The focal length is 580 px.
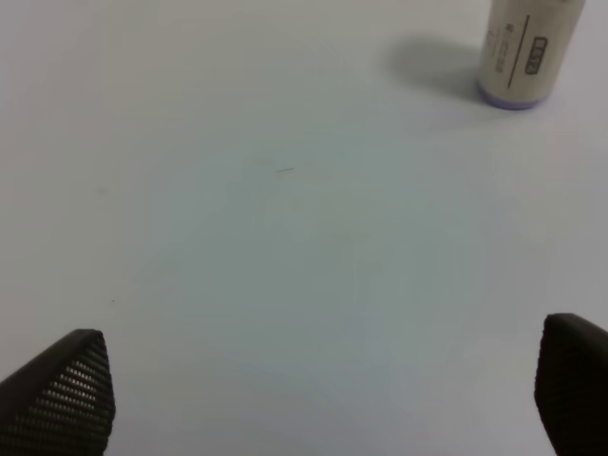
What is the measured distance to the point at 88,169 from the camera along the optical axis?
469 millimetres

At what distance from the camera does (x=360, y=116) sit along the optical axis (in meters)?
0.490

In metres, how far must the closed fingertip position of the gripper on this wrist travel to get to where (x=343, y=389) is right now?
0.253

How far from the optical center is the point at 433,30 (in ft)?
1.791

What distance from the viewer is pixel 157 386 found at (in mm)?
368

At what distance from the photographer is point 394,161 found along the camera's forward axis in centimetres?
46.2

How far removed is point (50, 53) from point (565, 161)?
0.466m

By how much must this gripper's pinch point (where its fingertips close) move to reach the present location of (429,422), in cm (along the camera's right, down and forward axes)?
(7.0, 8.7, 22.8)

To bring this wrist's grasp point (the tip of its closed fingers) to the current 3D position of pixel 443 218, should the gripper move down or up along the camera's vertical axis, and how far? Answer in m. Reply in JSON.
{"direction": "up", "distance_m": 0.036}

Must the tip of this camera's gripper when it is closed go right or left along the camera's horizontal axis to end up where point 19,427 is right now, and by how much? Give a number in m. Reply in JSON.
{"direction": "left", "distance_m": 0.046}

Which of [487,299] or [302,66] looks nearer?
[487,299]

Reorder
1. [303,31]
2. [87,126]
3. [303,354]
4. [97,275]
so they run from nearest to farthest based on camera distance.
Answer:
1. [303,354]
2. [97,275]
3. [87,126]
4. [303,31]

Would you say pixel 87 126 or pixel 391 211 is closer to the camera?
pixel 391 211

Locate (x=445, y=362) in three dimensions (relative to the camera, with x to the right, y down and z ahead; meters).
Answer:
(0.087, 0.084, 0.368)

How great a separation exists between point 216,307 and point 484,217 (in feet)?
0.672

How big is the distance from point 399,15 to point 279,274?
0.989 feet

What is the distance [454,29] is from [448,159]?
158 millimetres

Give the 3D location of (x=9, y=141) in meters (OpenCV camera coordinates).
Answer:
(-0.249, -0.074, 0.490)

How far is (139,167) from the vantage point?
1.537 ft

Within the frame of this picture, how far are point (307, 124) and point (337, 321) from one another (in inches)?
7.13

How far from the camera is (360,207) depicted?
43.8 cm

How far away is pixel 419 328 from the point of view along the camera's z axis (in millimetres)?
382

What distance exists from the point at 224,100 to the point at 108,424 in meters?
0.418

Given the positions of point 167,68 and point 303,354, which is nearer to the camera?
point 303,354

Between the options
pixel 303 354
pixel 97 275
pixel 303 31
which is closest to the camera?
pixel 303 354

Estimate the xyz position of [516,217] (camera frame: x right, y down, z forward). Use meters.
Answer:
(0.153, -0.009, 0.427)

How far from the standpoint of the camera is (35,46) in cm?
55.7
